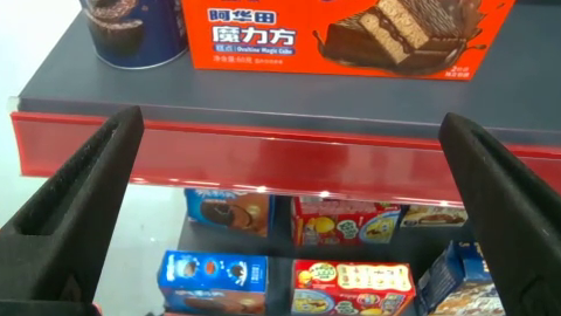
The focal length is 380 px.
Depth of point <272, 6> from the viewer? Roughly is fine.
Around 21 cm

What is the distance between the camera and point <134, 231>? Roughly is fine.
Around 111 cm

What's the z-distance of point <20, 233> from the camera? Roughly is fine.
Around 8 cm

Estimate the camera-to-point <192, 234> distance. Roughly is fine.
Around 61 cm

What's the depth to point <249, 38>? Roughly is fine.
Around 23 cm

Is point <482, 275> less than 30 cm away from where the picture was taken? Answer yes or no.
No

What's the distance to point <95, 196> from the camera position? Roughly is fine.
Around 9 cm

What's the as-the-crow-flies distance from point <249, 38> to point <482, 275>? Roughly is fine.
Around 38 cm

